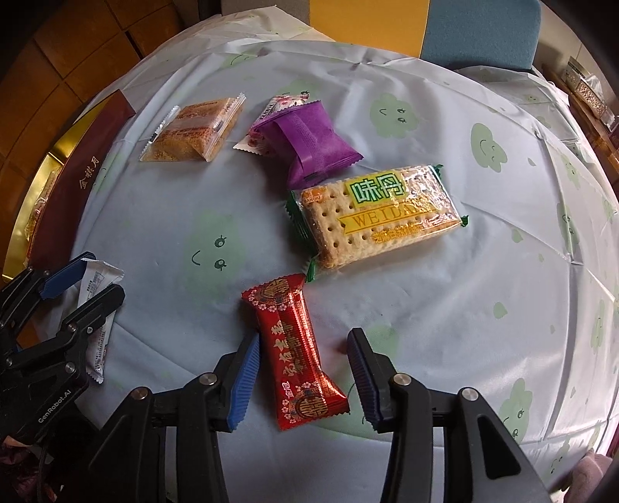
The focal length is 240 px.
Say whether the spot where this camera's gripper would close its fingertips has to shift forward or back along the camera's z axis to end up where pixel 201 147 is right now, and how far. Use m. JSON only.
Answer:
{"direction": "forward", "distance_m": 0.020}

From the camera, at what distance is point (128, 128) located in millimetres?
201

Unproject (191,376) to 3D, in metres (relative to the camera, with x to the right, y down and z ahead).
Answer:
(-0.068, 0.064, 0.122)

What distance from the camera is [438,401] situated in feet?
0.213

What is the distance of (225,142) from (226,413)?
0.621 ft

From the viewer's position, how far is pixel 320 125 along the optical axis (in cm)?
13.4

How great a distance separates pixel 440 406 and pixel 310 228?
0.348ft

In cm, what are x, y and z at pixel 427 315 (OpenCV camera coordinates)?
(7.1, 2.6, 12.3)

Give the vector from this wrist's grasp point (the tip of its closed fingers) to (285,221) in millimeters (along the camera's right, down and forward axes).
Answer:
(-13, -67, 16)

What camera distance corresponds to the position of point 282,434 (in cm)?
11.0

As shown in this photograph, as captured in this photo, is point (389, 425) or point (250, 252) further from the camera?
point (250, 252)

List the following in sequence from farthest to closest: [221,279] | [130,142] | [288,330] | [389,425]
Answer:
[130,142] > [221,279] > [288,330] > [389,425]

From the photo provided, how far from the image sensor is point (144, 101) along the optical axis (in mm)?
222

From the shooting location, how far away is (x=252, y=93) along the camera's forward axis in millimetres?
187

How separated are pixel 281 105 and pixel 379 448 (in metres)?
0.249

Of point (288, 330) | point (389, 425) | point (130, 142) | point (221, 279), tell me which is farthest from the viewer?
point (130, 142)

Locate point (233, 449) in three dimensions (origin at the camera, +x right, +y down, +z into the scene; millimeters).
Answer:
(-42, 106, 108)

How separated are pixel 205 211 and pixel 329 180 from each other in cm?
8.8

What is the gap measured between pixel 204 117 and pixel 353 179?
0.433 feet

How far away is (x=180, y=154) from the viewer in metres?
0.161

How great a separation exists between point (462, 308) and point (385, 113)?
0.557ft

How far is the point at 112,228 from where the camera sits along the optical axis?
15.8cm

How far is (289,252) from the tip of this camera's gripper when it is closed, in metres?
0.049

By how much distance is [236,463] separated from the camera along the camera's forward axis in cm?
10.5

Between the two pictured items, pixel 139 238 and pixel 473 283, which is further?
pixel 139 238

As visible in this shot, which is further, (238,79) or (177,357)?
(238,79)

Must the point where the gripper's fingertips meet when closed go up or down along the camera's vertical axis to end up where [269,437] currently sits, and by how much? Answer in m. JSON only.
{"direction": "down", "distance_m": 0.058}
